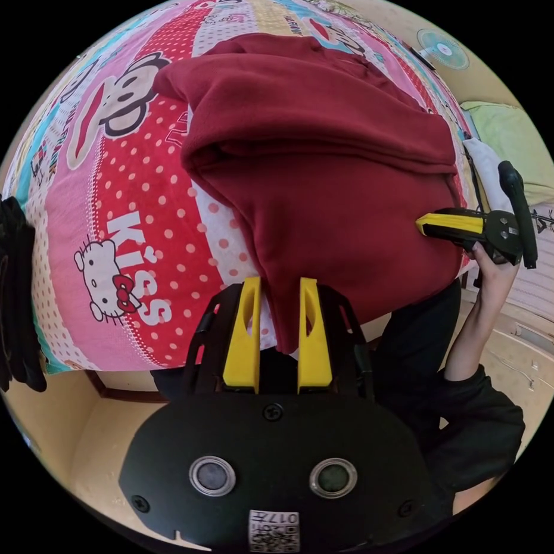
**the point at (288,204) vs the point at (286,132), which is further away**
the point at (288,204)

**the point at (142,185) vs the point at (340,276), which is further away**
the point at (340,276)

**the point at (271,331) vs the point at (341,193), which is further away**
the point at (271,331)

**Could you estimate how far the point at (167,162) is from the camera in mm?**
110 millimeters

